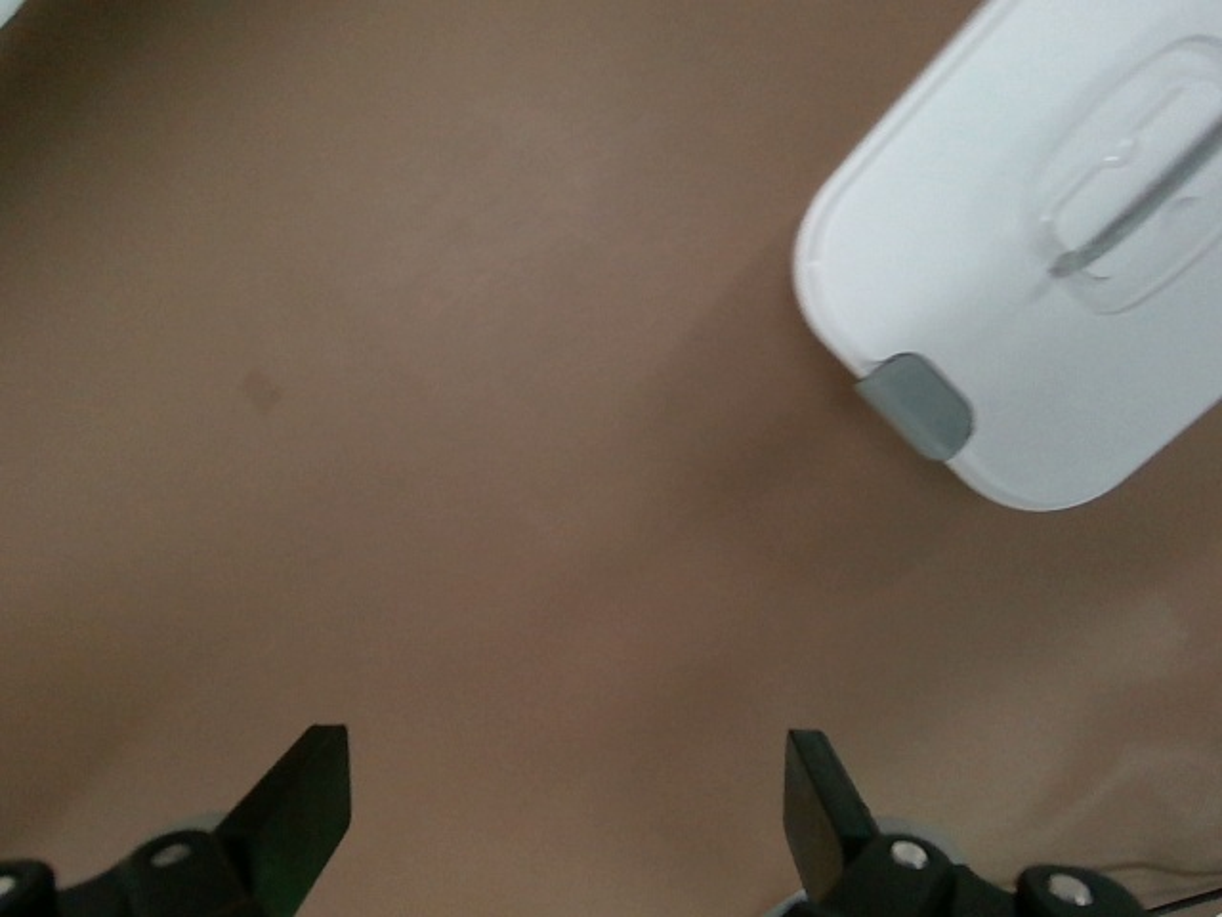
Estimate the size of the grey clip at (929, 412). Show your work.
Real size ~ 6.3 cm
Edge pixels: (882, 366), (962, 445)
Apparent size = sqrt((962 - 882)**2 + (445 - 366)**2) = 112 px
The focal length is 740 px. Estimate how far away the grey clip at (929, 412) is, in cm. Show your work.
Distance from the camera = focal length * real size / apparent size = 740 * 6.3 / 112 = 41.6 cm
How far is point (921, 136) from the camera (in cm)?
36.3
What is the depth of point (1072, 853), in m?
0.66
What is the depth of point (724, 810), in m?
0.65
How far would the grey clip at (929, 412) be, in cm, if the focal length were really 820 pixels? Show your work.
Distance from the camera = focal length * real size / apparent size = 820 * 6.3 / 112 = 46.1 cm
